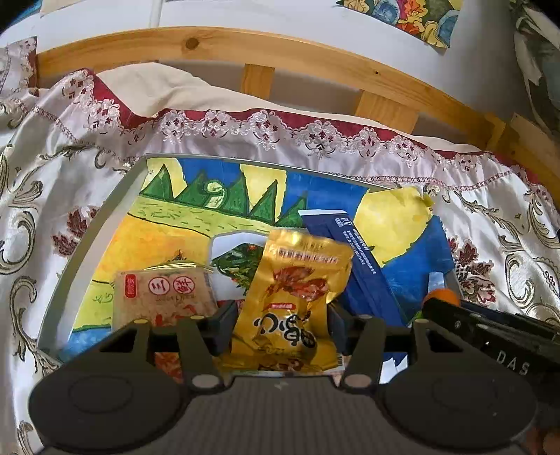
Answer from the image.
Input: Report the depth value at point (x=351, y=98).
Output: about 14.4 in
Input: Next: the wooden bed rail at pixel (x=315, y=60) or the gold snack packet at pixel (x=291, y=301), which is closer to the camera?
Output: the gold snack packet
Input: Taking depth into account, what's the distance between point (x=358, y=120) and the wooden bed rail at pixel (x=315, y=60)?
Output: about 4.7 in
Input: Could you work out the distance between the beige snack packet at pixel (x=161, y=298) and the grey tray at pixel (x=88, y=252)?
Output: about 4.1 in
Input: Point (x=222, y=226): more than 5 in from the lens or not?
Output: yes
